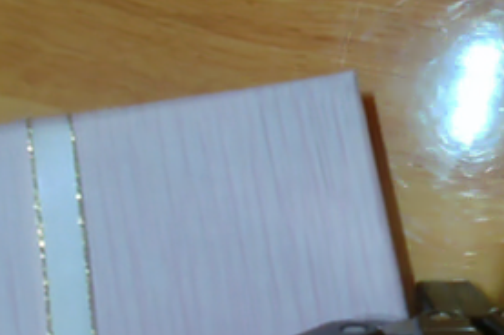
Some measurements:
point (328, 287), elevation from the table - 2.0 in
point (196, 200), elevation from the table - 2.2 in
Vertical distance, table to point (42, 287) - 2.4 in
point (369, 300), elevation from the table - 1.9 in
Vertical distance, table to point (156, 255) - 2.2 in
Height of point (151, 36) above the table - 0.0 in
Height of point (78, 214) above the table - 2.3 in
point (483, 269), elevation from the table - 0.0 in
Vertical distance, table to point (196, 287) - 2.2 in
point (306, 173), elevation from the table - 1.9 in
